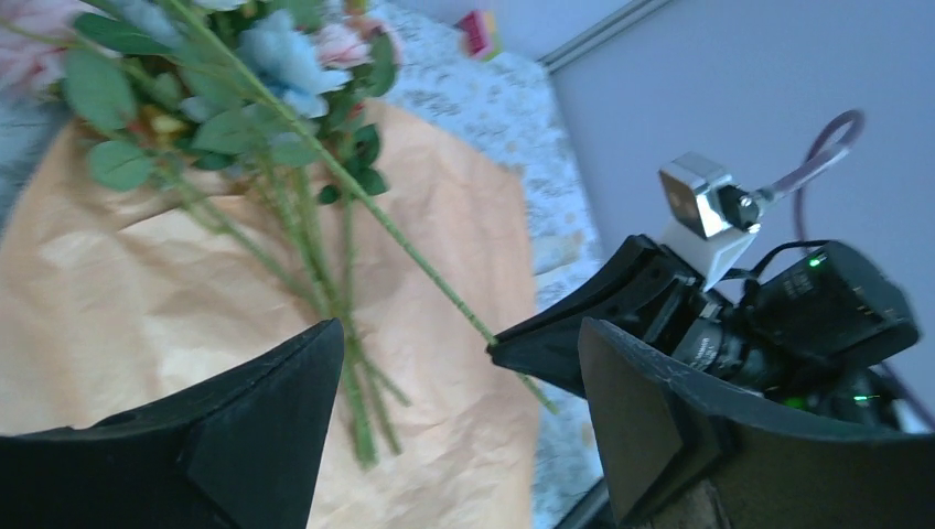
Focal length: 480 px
- Is the fingertip distance to the paper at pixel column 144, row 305 shorter than 40 centimetres? Return a boolean.
- true
